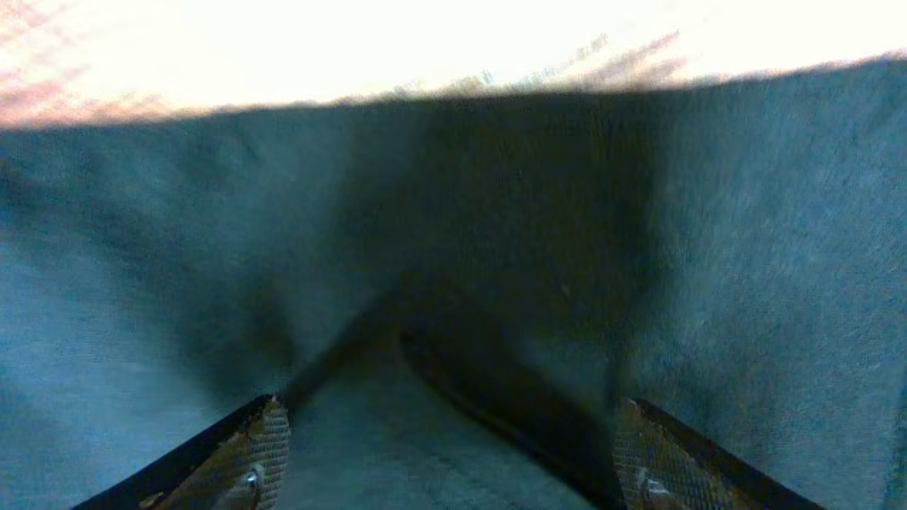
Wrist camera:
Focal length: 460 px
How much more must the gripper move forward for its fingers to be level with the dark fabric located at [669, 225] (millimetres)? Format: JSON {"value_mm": 17}
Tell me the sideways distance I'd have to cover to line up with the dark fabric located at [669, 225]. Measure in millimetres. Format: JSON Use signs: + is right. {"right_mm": 45}
